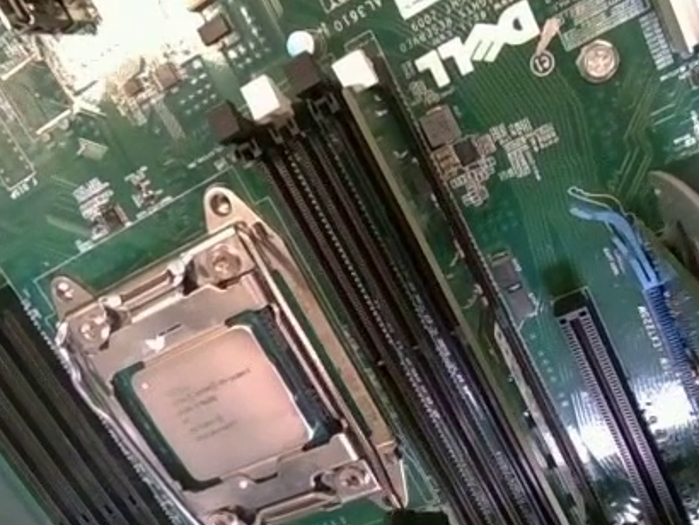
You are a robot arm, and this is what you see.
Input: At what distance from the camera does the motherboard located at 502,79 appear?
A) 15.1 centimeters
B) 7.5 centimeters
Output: A
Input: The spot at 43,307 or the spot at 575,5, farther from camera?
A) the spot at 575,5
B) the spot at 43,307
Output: B
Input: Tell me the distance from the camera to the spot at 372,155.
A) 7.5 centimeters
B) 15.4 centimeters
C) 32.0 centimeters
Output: B
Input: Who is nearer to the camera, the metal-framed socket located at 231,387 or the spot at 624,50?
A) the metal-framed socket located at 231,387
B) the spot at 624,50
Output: B
